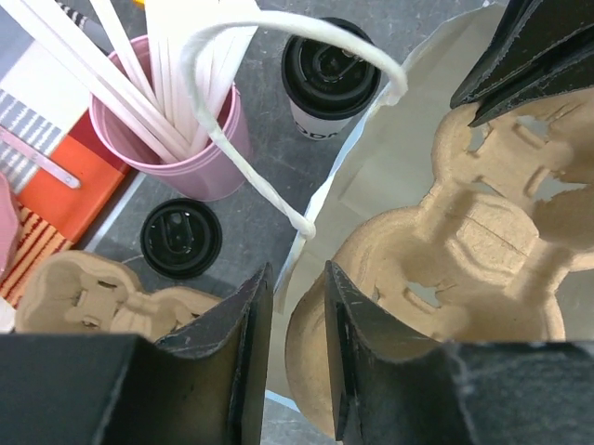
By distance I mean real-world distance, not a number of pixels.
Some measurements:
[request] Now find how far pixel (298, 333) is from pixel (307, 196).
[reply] ~28.2 cm.
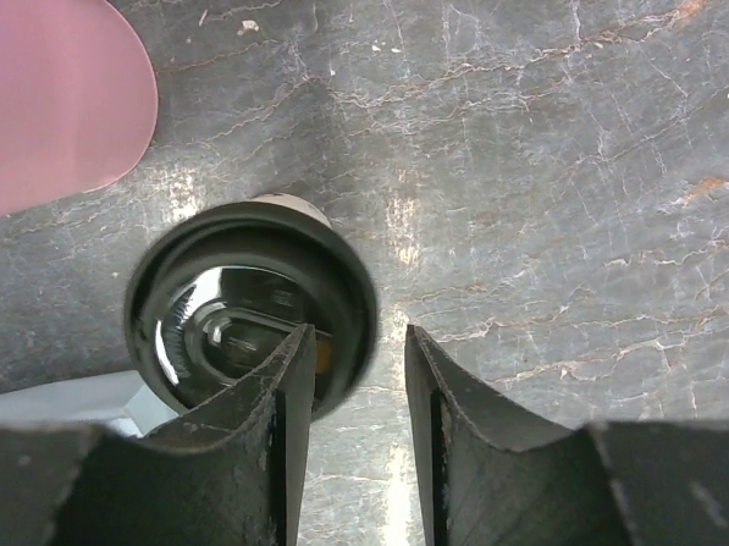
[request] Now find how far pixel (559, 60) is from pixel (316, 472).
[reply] ~29.3 cm.
